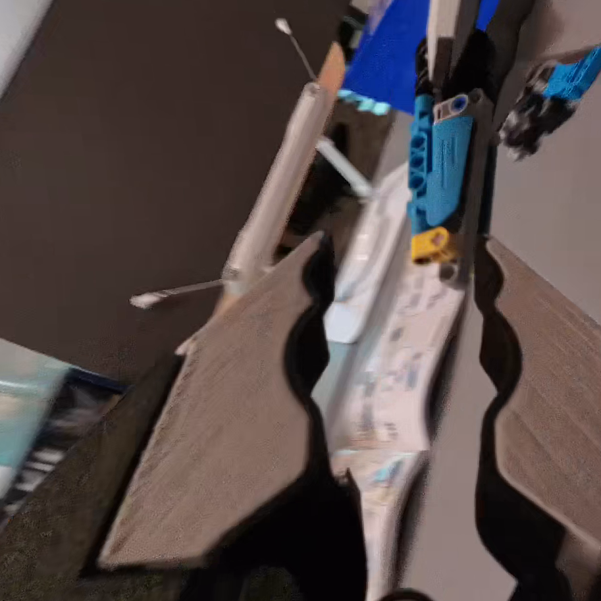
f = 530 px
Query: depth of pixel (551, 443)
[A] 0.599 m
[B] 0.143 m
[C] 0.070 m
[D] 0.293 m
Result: [C]
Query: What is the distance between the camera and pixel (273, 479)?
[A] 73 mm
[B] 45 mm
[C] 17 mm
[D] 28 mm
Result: [A]
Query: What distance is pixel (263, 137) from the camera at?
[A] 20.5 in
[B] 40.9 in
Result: [A]
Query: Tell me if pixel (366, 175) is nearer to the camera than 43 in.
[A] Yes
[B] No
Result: [B]
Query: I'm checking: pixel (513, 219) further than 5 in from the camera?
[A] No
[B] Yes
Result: [B]
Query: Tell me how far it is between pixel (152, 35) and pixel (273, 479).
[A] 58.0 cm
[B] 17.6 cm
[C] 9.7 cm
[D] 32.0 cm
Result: [A]
